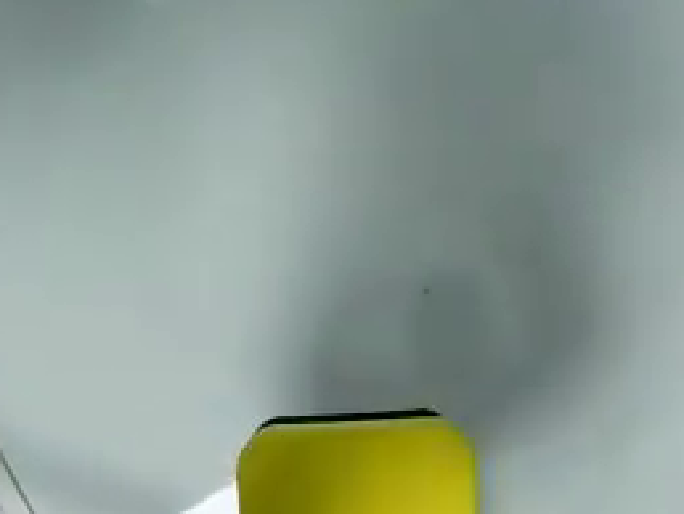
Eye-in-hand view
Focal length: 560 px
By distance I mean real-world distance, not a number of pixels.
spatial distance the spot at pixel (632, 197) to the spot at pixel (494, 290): 6.3 cm
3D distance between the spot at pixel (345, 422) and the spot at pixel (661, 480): 13.8 cm
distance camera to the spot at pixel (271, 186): 18.0 cm
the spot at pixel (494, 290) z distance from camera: 17.5 cm
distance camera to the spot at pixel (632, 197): 17.9 cm
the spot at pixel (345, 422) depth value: 10.3 cm
